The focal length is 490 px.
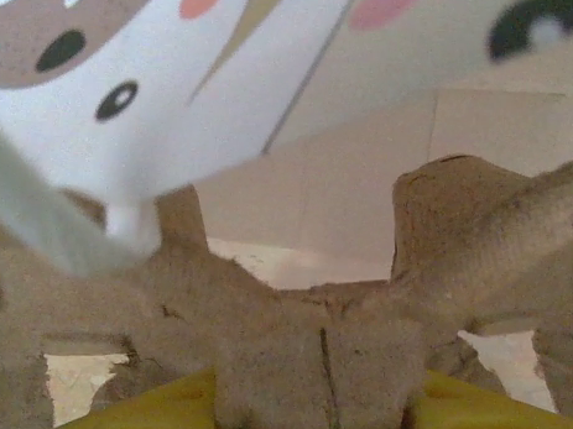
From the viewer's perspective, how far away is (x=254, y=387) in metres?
0.07

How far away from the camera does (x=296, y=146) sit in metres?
0.28

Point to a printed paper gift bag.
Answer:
[160,14]

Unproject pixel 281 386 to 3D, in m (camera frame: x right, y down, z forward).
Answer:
(-0.001, 0.025, 0.072)

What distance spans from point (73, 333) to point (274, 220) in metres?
0.20

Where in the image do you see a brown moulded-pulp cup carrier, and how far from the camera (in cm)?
[494,236], 7.8 cm

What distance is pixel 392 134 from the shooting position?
0.900 ft

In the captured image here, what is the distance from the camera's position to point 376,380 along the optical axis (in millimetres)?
72

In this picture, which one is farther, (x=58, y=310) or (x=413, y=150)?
(x=413, y=150)

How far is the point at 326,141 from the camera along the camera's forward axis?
11.00 inches

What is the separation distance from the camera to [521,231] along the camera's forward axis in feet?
0.25

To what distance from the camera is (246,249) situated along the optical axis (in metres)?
0.30

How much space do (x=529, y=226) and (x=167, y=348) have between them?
6.9cm

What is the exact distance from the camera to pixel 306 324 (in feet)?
0.24

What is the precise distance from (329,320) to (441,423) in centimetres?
2.1

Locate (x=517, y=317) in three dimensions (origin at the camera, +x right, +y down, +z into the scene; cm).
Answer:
(4.5, 2.0, 9.3)

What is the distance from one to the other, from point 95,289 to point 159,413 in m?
0.03

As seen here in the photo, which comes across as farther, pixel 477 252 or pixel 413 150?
pixel 413 150

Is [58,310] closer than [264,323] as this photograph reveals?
No
